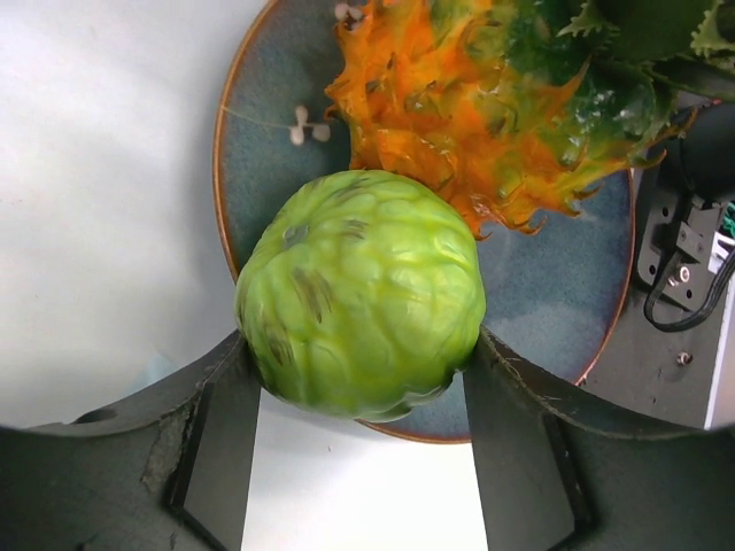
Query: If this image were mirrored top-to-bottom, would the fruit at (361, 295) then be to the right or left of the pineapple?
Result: left
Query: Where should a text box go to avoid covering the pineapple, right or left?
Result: left
